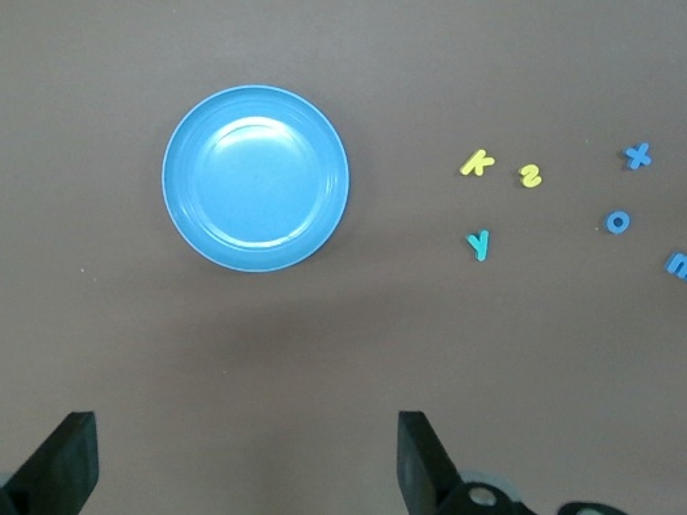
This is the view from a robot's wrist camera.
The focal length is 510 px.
Vertically, in the tool's frame, how far is it from the tool tip's line to the blue plate located at (255, 162)? (Unit: m)
0.102 up
How far forward until the jaws are level with the blue plate located at (255, 162)? (Unit: m) Just the number.
0.400
